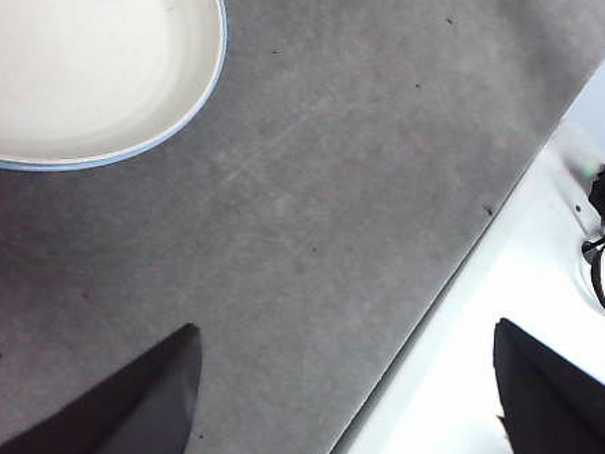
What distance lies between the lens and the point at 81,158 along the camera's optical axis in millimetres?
288

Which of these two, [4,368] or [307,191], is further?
[307,191]

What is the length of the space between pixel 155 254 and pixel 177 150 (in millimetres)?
62

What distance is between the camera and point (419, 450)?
0.365 m

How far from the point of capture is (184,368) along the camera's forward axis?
114 mm

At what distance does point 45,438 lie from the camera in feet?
0.281

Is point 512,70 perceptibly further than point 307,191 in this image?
Yes

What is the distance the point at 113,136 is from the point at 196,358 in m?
0.217

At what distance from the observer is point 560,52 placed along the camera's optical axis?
54.9 cm

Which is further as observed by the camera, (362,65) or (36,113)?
(362,65)

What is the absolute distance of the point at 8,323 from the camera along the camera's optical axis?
0.288 meters

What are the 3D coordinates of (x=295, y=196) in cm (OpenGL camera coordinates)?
(-0.4, 1.8, -37.5)

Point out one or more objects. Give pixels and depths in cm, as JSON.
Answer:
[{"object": "white plate", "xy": [39, 11], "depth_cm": 32.5}]

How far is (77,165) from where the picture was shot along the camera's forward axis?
287 millimetres

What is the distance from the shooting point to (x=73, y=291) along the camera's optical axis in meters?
0.304

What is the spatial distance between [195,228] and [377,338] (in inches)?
4.94

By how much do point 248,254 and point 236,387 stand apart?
0.071 m

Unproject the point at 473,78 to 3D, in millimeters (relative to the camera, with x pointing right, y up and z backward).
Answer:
(137, 118, -483)
